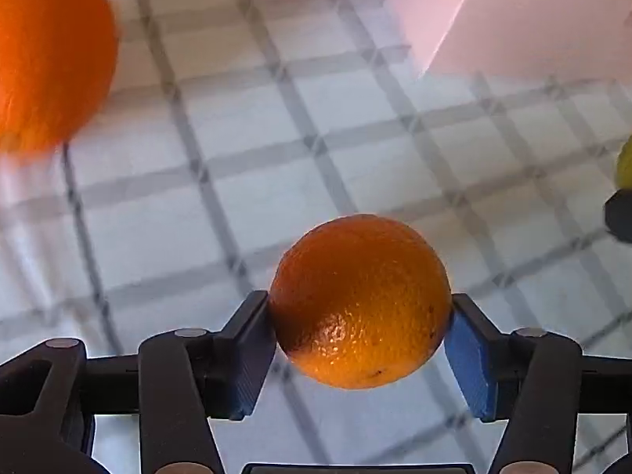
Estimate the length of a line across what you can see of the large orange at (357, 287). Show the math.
Actual size ≈ 4.0 cm
Edge pixels: (340, 219), (381, 384)
Size in the image = √((381 - 340)² + (384 - 219)²) = 170 px
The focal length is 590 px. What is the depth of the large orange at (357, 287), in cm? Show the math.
Distance from the camera = focal length × actual size / size in the image = 590 × 4.0 / 170 = 13.9 cm
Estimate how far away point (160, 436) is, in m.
0.067
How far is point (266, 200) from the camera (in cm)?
20.9
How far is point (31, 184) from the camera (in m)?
0.183
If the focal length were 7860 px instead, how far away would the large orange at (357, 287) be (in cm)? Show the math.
Distance from the camera = focal length × actual size / size in the image = 7860 × 4.0 / 170 = 184.9 cm
